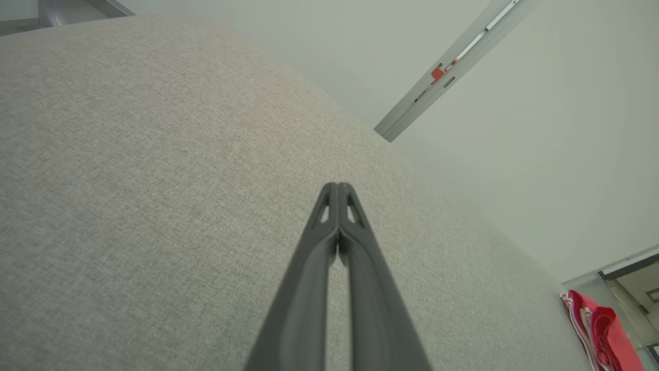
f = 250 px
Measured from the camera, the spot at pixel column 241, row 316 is 15 centimetres away.
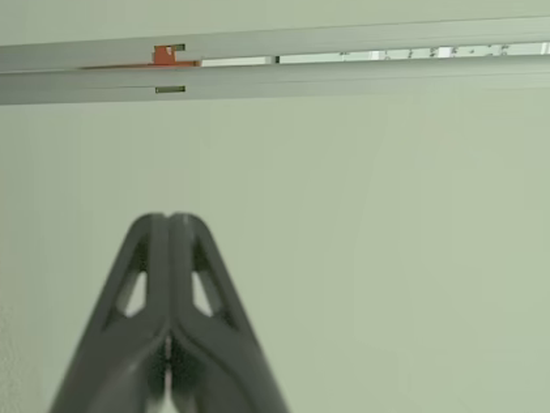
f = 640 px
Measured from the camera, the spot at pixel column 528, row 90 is 78 centimetres away.
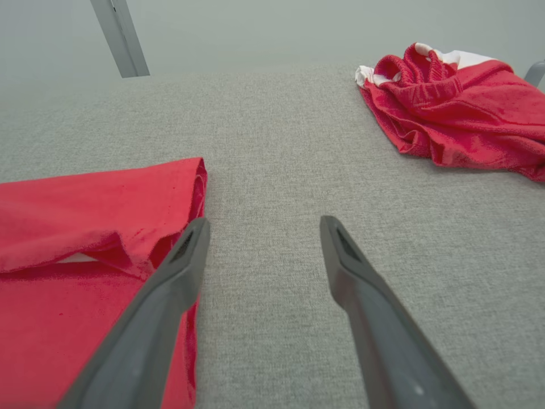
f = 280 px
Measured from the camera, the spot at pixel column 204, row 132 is 25 centimetres away.
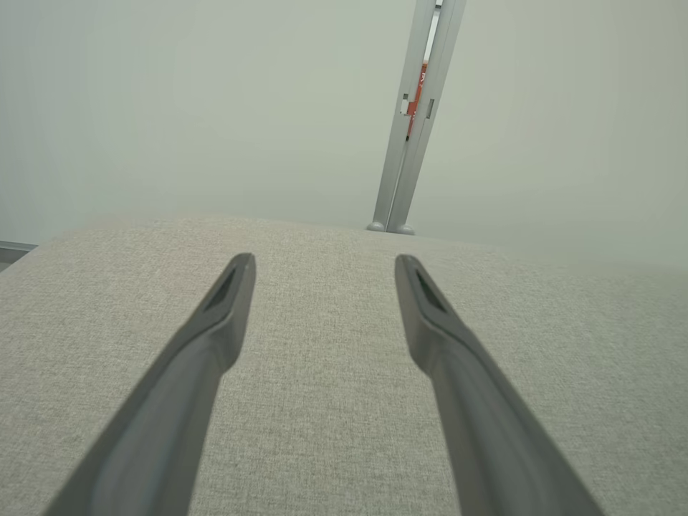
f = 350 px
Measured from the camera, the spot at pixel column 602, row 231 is 78 centimetres away.
